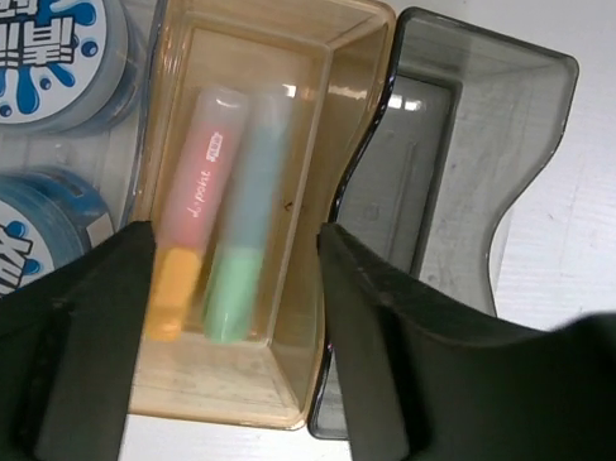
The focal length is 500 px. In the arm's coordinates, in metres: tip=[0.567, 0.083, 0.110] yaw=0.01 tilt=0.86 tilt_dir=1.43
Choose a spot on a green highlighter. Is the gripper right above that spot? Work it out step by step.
Green highlighter: pixel (239, 259)
Where the gripper would land: (216, 209)
Offset right in the image ≈ 0.010 m
Offset up in the image ≈ -0.023 m
Image right, in the arm's axes = (cos(yaw), sin(yaw)) = (cos(0.01), sin(0.01)) = (1.000, 0.010)
Image up, in the arm's axes = (-sin(yaw), cos(yaw)) = (-0.010, 1.000)
Move = offset right × image right + offset up × image up = 0.010 × (1.000, 0.010) + (-0.023) × (-0.010, 1.000) = (0.010, -0.023) m
Target = tip + move = (0.567, 0.083) + (0.010, -0.023) = (0.577, 0.060) m
Distance to move = √(0.010² + (-0.023)²) = 0.025 m
Lined up (within 0.02 m)? 0.025 ≥ 0.02, so no
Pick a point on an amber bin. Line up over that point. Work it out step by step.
Amber bin: pixel (244, 27)
Where the gripper would land: (216, 209)
Offset right in the image ≈ 0.015 m
Offset up in the image ≈ 0.082 m
Image right, in the arm's axes = (cos(yaw), sin(yaw)) = (cos(0.01), sin(0.01)) = (1.000, 0.010)
Image up, in the arm's axes = (-sin(yaw), cos(yaw)) = (-0.010, 1.000)
Move = offset right × image right + offset up × image up = 0.015 × (1.000, 0.010) + 0.082 × (-0.010, 1.000) = (0.014, 0.082) m
Target = tip + move = (0.567, 0.083) + (0.014, 0.082) = (0.581, 0.165) m
Distance to move = √(0.014² + 0.082²) = 0.083 m
Lined up before moving (within 0.02 m)? 0.083 ≥ 0.02, so no
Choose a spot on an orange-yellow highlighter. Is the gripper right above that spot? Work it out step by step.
Orange-yellow highlighter: pixel (221, 109)
Where the gripper would land: (216, 209)
Offset right in the image ≈ 0.003 m
Offset up in the image ≈ 0.044 m
Image right, in the arm's axes = (cos(yaw), sin(yaw)) = (cos(0.01), sin(0.01)) = (1.000, 0.010)
Image up, in the arm's axes = (-sin(yaw), cos(yaw)) = (-0.010, 1.000)
Move = offset right × image right + offset up × image up = 0.003 × (1.000, 0.010) + 0.044 × (-0.010, 1.000) = (0.003, 0.044) m
Target = tip + move = (0.567, 0.083) + (0.003, 0.044) = (0.570, 0.127) m
Distance to move = √(0.003² + 0.044²) = 0.044 m
Lined up (within 0.02 m)? 0.044 ≥ 0.02, so no
